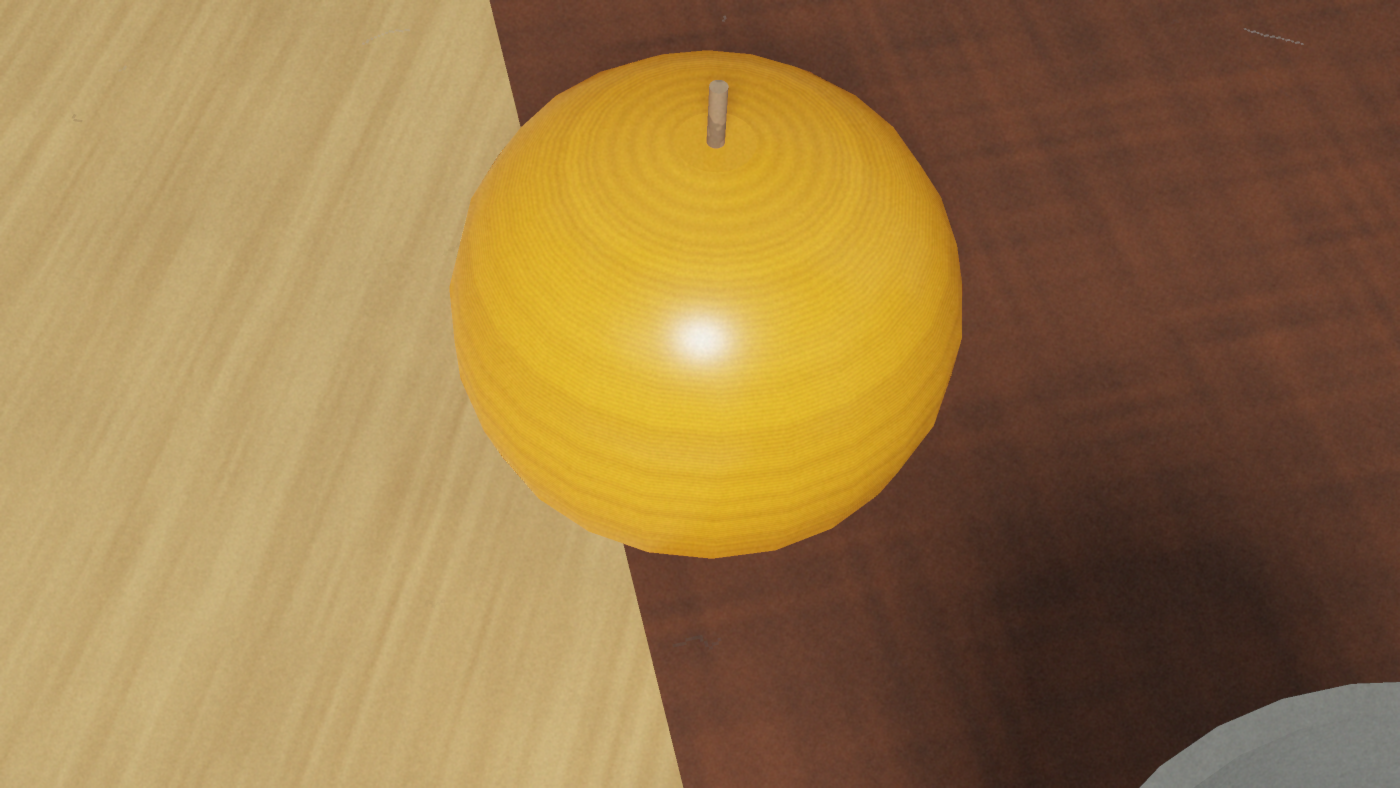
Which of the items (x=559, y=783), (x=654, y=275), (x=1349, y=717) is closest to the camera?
(x=1349, y=717)

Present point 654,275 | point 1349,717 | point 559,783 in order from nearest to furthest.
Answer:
1. point 1349,717
2. point 654,275
3. point 559,783

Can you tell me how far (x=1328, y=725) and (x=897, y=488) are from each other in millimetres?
130

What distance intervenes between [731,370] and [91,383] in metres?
0.130

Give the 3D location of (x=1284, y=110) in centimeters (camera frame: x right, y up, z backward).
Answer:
(11.9, 5.8, -32.3)

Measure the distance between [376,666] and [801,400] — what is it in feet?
0.277

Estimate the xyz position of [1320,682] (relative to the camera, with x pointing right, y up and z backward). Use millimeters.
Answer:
(98, -45, -250)

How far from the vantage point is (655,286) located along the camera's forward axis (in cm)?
20.7

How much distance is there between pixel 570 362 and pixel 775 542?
0.142ft

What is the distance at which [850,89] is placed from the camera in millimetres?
322

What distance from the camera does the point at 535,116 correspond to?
234 millimetres

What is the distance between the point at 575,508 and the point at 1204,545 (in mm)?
108

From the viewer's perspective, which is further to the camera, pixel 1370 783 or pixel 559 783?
pixel 559 783

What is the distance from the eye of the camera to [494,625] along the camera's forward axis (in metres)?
0.252

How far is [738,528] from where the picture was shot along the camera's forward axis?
22.4 centimetres

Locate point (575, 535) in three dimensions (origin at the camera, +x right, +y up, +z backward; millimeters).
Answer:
(-21, -23, -262)

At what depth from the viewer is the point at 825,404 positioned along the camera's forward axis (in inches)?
8.36

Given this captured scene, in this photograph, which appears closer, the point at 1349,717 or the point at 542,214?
the point at 1349,717

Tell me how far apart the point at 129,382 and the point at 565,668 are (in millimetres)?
95

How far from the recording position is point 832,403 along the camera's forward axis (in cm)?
21.3

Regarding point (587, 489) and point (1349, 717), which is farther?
point (587, 489)

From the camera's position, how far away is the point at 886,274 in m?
0.215

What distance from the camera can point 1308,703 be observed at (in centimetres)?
14.1
